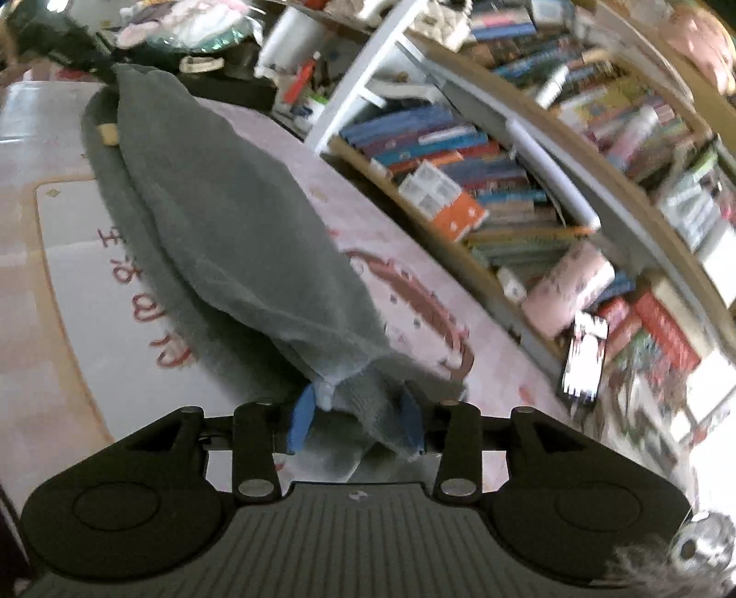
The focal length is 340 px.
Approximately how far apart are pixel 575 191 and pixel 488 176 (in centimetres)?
18.8

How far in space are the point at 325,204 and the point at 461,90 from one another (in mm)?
532

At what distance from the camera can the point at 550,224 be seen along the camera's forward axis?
53.4cm

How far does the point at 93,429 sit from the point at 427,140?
675 millimetres

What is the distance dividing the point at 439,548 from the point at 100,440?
153 millimetres

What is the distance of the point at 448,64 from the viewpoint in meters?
0.55

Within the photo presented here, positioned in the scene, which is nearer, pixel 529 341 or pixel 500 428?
pixel 500 428

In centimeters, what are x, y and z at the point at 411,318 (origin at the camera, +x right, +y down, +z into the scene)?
(6.0, 1.3, 37.1)

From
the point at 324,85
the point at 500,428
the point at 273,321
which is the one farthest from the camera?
the point at 324,85

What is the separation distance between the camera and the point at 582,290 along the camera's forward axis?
451mm

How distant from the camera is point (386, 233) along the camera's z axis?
0.53m

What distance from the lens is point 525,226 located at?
0.56 m

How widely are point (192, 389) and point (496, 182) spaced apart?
23.07 inches

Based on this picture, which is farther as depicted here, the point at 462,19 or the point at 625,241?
the point at 625,241

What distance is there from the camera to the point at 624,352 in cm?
47.2

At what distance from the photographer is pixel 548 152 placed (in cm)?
54.2

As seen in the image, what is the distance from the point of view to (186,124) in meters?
0.25

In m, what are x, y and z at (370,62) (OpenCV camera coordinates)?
(0.029, -0.469, 0.543)

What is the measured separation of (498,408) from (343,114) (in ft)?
1.97

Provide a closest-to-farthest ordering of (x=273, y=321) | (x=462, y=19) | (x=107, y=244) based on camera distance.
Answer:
1. (x=273, y=321)
2. (x=107, y=244)
3. (x=462, y=19)

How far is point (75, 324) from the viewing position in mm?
146

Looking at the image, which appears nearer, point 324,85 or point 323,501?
point 323,501

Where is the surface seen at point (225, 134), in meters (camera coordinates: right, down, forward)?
(-0.113, -0.149, 0.256)
